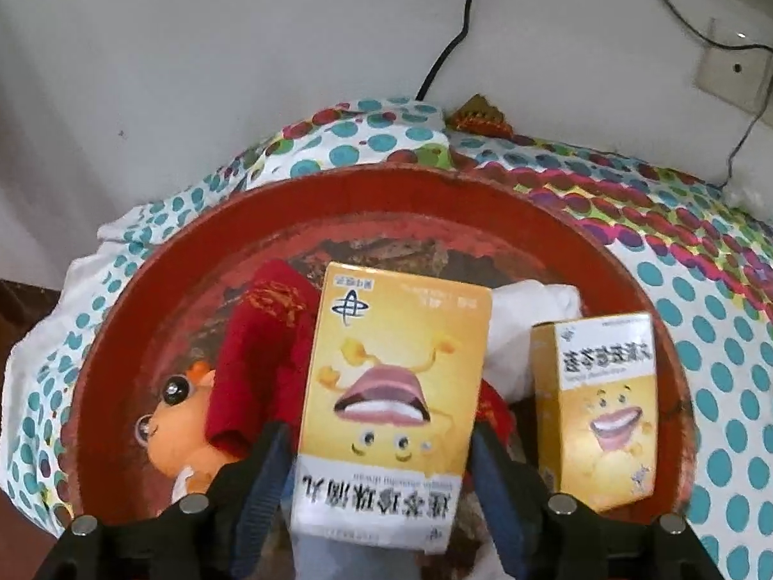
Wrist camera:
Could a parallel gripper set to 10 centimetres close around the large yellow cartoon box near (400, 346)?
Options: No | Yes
Yes
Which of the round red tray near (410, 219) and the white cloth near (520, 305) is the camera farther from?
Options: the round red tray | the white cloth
the round red tray
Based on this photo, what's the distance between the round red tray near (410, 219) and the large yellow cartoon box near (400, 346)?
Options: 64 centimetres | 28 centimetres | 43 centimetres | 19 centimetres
19 centimetres
